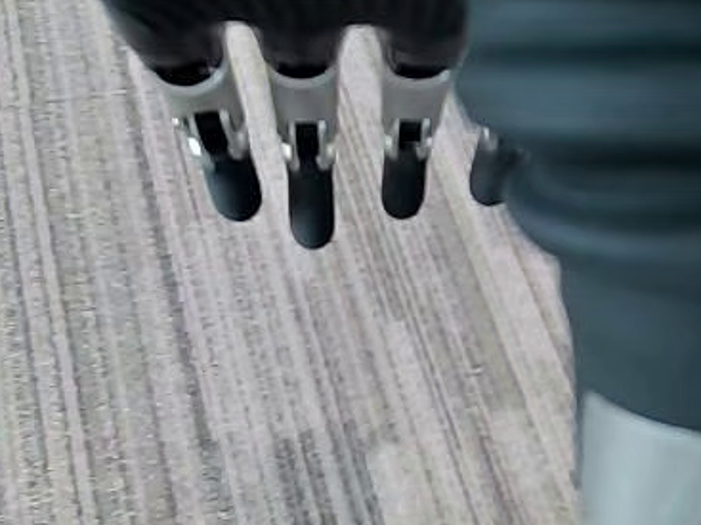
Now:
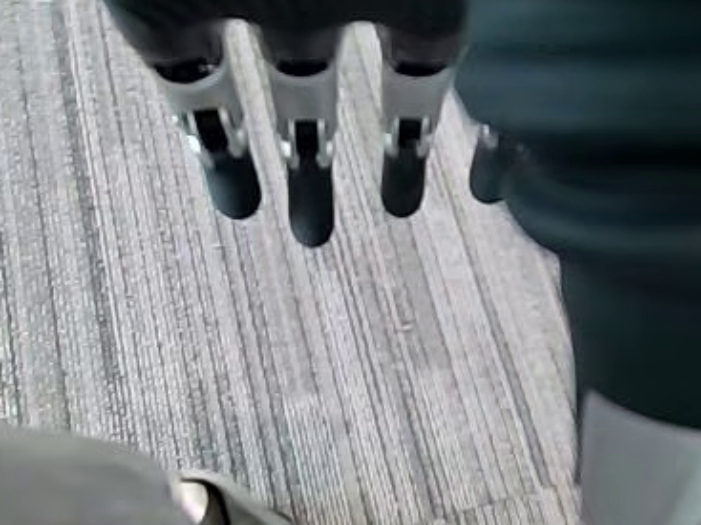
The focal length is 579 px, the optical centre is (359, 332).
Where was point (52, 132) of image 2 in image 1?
[135, 216]
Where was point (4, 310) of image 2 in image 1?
[105, 389]
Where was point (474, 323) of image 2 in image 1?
[545, 360]
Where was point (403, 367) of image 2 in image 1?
[478, 410]
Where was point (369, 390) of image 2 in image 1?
[447, 436]
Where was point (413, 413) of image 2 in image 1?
[491, 456]
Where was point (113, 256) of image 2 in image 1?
[198, 328]
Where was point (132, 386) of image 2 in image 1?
[225, 451]
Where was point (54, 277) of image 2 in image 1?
[147, 354]
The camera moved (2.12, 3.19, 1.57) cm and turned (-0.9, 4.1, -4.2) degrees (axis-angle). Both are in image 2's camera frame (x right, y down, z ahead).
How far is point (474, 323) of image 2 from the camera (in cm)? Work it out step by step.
Same point in image 1: (545, 360)
Lens distortion: small
Corrected for the turn = (545, 360) rotated by (0.9, -4.1, 4.2) degrees = (498, 362)
Parallax in y = 362 − 323 = 39 px
Pixels from centre = 362 − 332 = 30 px
Depth = (focal length × move down − pixels from centre × move ahead) / parallax = (579 × 3.19 − 30 × 1.57) / 39 = (1847.01 − 47.1) / 39 = 1799.91 / 39 = 46.2 cm
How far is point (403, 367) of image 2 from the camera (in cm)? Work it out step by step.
Same point in image 1: (478, 410)
Lens distortion: small
Corrected for the turn = (478, 410) rotated by (0.9, -4.1, 4.2) degrees = (430, 407)
Parallax in y = 407 − 367 = 40 px
Pixels from centre = 407 − 332 = 75 px
Depth = (focal length × move down − pixels from centre × move ahead) / parallax = (579 × 3.19 − 75 × 1.57) / 40 = (1847.01 − 117.75) / 40 = 1729.26 / 40 = 43.2 cm
